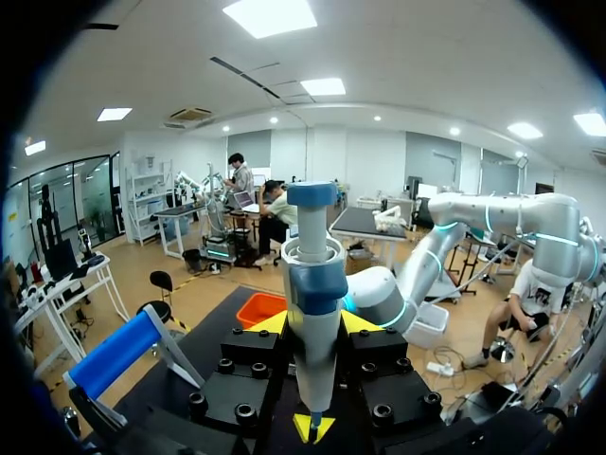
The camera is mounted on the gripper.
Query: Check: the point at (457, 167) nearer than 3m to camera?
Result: no
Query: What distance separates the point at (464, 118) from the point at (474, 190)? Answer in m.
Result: around 2.5m
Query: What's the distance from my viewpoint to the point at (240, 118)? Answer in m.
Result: around 3.6m
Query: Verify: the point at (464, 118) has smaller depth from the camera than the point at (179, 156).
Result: yes
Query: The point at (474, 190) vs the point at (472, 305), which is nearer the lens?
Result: the point at (472, 305)
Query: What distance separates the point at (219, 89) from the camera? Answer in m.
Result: around 2.1m
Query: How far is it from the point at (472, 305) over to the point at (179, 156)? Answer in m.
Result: around 6.6m
